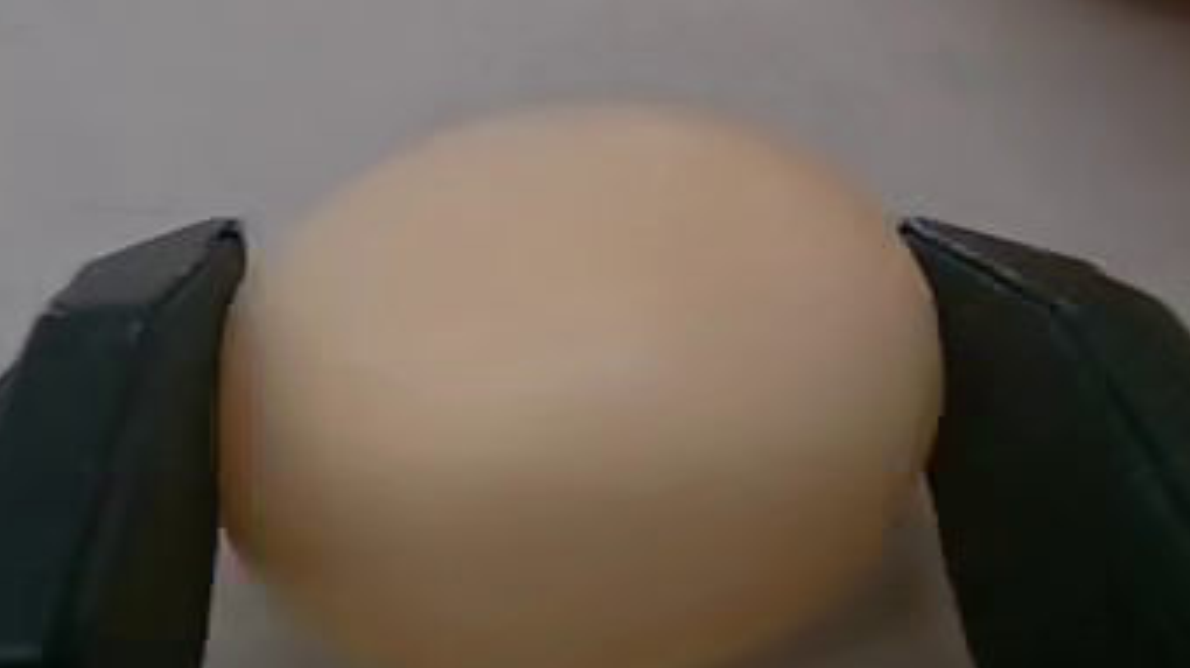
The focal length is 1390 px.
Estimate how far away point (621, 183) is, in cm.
9.0
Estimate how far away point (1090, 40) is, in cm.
13.1
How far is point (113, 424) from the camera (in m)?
0.071
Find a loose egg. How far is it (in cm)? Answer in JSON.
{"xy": [575, 396], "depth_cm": 8.0}
